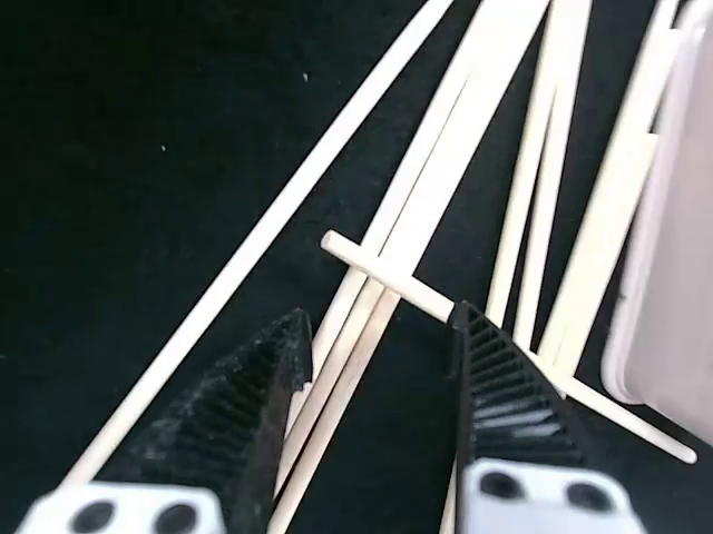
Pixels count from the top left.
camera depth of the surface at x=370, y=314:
14.8 centimetres
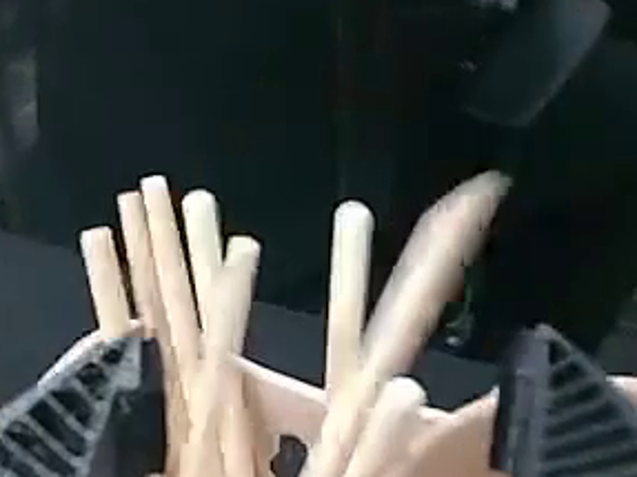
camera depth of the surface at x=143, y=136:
71.1 centimetres
